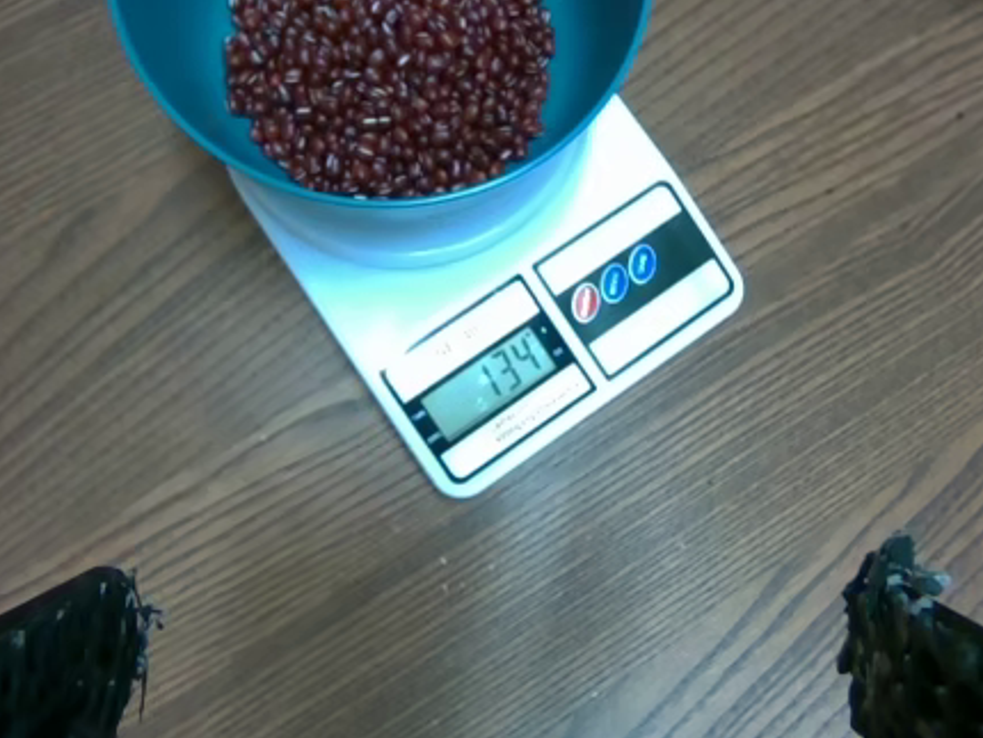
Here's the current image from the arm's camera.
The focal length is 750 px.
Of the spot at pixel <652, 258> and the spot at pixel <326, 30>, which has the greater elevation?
The spot at pixel <326, 30>.

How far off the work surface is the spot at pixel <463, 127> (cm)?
5.2 cm.

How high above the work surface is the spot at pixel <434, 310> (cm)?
2.3 cm.

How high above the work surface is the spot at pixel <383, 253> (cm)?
3.6 cm.

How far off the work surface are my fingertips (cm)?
20.8 cm.

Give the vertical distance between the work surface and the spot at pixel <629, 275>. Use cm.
1.9 cm.

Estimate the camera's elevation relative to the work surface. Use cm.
30.7 cm.

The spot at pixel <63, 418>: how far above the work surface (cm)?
0.0 cm.

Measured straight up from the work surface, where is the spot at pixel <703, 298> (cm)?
1.6 cm.

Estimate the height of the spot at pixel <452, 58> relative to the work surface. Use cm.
5.6 cm.

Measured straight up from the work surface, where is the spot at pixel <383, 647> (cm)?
0.0 cm.

